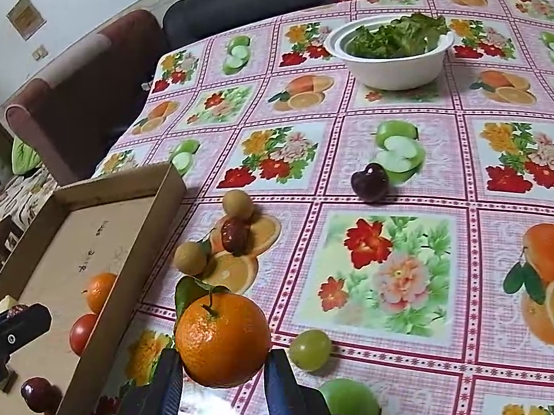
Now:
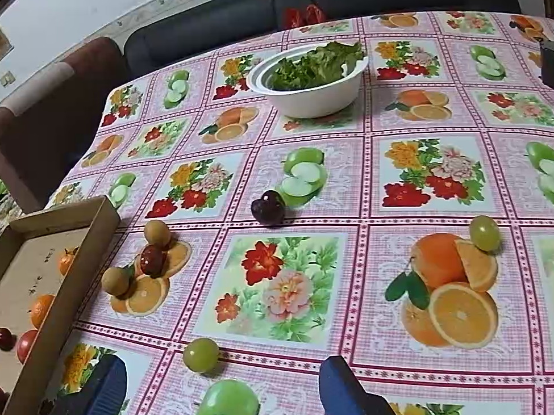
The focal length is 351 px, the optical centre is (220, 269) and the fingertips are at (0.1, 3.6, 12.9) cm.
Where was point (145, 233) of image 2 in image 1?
[223, 203]
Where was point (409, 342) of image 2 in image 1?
[530, 339]
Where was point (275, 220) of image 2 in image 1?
[377, 196]
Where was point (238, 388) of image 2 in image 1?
[355, 389]
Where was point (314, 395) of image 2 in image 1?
[441, 397]
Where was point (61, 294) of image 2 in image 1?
[125, 272]
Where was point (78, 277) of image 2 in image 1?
[143, 252]
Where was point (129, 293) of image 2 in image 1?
[207, 272]
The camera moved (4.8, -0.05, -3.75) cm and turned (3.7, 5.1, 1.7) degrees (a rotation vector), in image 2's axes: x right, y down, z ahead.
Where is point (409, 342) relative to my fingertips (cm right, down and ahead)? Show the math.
Same point in image 1: (530, 339)
Lens distortion: too large to triangulate
Estimated depth ≈ 18.3 cm
Right of the camera ≈ 11.2 cm
Down from the camera ≈ 4.3 cm
From the fingertips = (right, down, depth) − fingertips = (11.2, 4.3, 18.3) − (0.1, 3.6, 12.9) = (11.1, 0.7, 5.4) cm
Between the fingers? no
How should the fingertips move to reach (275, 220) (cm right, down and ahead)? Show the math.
Same point in image 1: (377, 196)
Lens distortion: too large to triangulate
Estimated depth ≈ 28.2 cm
Right of the camera = (x − centre x) × depth ÷ focal length = (275 − 220) × 28.2 ÷ 351 = 4.4 cm
Down from the camera = (y − centre y) × depth ÷ focal length = (220 − 269) × 28.2 ÷ 351 = -3.9 cm
From the fingertips = (right, down, depth) − fingertips = (4.4, -3.9, 28.2) − (0.1, 3.6, 12.9) = (4.3, -7.5, 15.3) cm
Between the fingers? no
